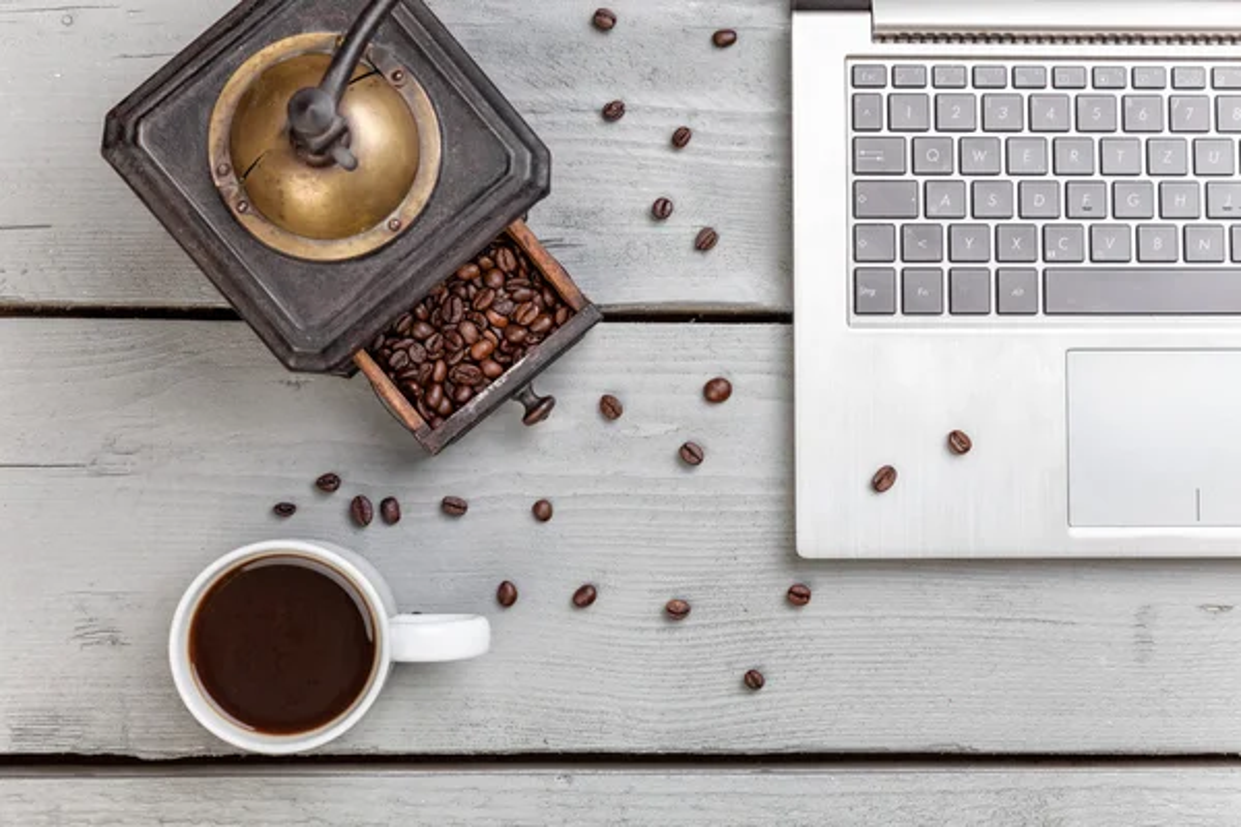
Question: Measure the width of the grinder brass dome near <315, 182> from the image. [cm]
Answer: 8.3 cm

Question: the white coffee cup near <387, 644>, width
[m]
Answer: 0.078 m

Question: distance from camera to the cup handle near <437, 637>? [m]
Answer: 0.706 m

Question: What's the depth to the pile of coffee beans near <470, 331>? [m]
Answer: 0.732 m

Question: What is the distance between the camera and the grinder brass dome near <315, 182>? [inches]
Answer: 25.8 in

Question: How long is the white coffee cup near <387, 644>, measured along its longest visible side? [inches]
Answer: 4.8 in

